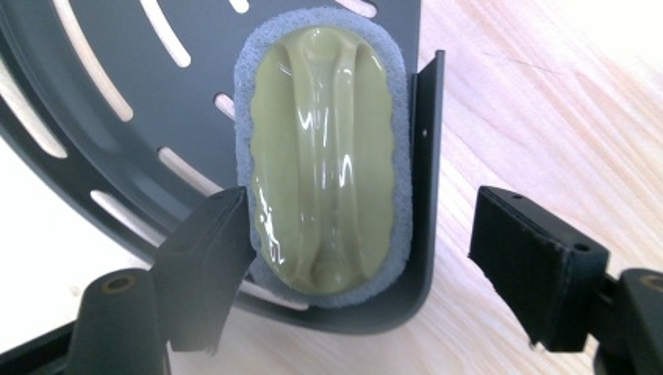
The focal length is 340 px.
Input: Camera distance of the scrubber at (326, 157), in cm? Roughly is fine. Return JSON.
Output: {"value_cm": 14}
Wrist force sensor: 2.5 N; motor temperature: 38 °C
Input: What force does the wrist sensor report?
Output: 2.5 N
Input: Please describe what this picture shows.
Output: The picture shows a scrubbing sponge with a glossy olive-green handle resting in a dark slotted tray on a light wood-grain surface, with two black gripper fingers on either side.
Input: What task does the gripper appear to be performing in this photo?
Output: The gripper appears to be picking up a scrubbing sponge from a dark tray or placing it there.
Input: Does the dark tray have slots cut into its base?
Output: Yes, the base of the dark tray has several elongated slots.
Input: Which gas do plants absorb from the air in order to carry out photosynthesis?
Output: Plants absorb carbon dioxide from the air in order to carry out photosynthesis.
